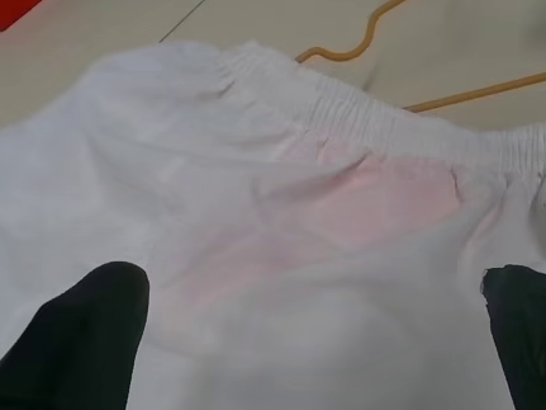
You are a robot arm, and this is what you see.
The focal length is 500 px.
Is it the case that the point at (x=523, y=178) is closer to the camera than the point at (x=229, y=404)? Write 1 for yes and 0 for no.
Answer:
0
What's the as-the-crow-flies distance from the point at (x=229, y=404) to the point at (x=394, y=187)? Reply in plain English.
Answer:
I'd say 11.6 cm.
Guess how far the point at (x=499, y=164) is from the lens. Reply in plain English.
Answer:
About 21.7 cm.
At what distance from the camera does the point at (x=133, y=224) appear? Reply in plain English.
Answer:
22.8 cm.
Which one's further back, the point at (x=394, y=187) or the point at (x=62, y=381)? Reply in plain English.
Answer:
That's the point at (x=394, y=187).
